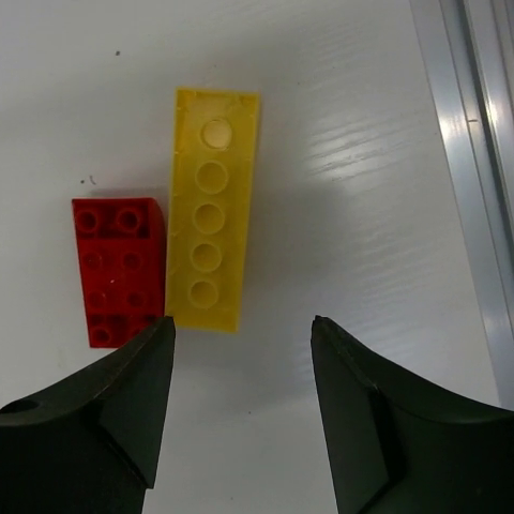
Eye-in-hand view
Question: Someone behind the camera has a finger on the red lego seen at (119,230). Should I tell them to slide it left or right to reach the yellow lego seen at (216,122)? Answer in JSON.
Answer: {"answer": "right"}

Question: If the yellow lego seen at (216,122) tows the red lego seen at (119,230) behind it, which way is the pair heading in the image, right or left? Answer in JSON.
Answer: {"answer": "right"}

